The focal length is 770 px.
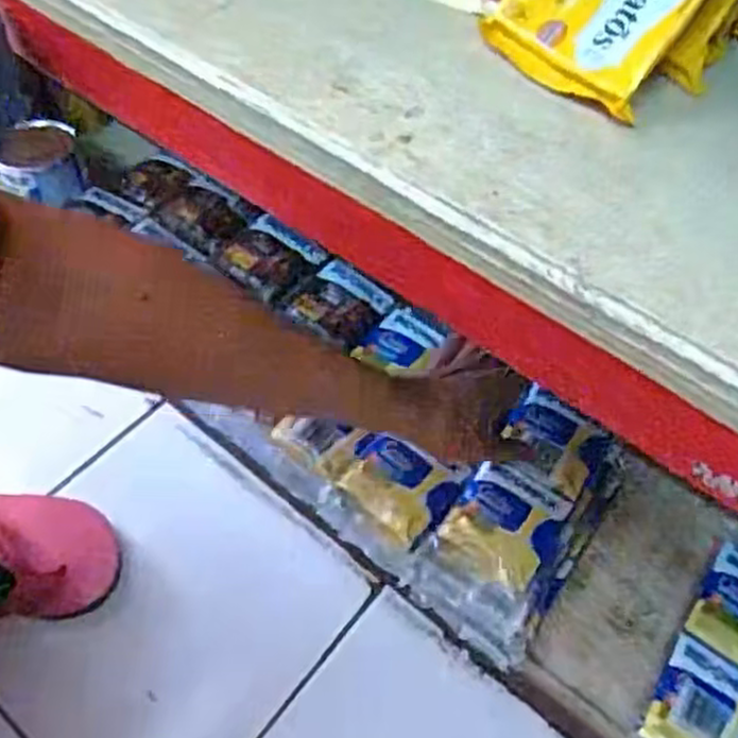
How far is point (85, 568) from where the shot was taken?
0.74 m

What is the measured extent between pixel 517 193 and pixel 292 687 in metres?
0.53

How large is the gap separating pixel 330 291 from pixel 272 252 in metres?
0.07

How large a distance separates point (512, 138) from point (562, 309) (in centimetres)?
9.5

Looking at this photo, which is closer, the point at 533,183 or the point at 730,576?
the point at 533,183

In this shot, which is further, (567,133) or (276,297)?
(276,297)

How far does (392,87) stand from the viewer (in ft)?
1.15

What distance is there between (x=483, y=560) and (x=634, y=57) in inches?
15.60

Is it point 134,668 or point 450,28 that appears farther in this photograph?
point 134,668

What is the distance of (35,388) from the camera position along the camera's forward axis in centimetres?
82.2

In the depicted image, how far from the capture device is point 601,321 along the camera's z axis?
0.27 m

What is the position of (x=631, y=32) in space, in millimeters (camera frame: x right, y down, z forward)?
(121, -155, 324)

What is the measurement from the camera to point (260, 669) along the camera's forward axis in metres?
0.71

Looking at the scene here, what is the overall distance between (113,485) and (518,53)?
1.923ft

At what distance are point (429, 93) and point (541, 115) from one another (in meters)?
0.05

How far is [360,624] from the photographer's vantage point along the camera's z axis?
28.21 inches

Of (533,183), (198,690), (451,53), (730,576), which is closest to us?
(533,183)

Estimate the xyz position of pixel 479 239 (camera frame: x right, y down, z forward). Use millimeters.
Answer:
(43, -51, 288)

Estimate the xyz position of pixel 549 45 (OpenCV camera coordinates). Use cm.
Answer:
(8.7, -15.6, 34.5)

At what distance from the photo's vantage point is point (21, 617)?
723 mm

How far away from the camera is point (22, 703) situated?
68.6 centimetres

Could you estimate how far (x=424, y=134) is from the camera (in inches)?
13.10

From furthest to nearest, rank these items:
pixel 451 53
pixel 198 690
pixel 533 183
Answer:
pixel 198 690
pixel 451 53
pixel 533 183
